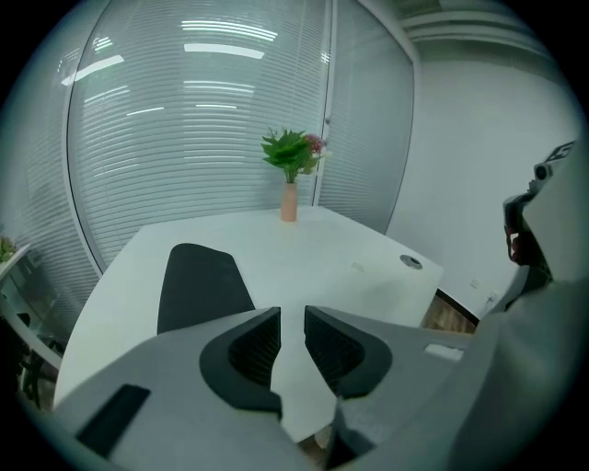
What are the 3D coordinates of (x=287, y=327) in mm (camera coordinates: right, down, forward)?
(-9, 122, 167)

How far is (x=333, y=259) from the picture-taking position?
313 millimetres

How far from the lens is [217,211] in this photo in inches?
20.89

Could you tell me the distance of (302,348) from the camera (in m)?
0.143

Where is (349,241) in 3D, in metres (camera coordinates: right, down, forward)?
(0.166, 0.017, 0.404)

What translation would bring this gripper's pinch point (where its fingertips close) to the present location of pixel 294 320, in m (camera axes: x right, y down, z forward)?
(-0.007, 0.065, 0.066)

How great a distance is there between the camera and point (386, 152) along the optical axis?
0.890m

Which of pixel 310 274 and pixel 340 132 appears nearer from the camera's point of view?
pixel 310 274

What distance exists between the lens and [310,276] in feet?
0.847

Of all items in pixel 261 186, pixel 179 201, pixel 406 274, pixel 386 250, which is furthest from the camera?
pixel 261 186

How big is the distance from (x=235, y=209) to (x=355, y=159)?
30.23 inches

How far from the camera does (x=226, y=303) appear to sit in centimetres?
17.5

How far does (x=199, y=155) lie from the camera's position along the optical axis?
41.0 centimetres

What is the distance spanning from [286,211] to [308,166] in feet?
0.602

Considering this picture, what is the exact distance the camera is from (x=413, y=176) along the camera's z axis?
1.124 m

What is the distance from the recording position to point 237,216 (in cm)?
51.9

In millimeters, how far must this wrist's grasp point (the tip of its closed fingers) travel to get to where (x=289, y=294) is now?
115

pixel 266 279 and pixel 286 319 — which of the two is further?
pixel 266 279

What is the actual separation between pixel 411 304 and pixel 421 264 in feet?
0.648

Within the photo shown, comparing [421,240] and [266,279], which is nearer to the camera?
[266,279]

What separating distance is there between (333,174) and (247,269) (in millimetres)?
707

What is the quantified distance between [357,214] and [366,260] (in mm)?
787

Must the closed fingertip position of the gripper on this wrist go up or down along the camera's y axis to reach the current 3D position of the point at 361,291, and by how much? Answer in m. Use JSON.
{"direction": "down", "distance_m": 0.048}

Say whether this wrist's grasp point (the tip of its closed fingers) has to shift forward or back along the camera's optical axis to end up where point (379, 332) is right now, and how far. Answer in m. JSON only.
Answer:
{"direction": "back", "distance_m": 0.053}

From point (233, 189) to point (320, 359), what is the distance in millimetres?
593

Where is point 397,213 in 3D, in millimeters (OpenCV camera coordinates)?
(1166, -251, 1358)

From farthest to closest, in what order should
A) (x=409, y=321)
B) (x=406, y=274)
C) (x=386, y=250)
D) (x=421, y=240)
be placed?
1. (x=421, y=240)
2. (x=386, y=250)
3. (x=406, y=274)
4. (x=409, y=321)
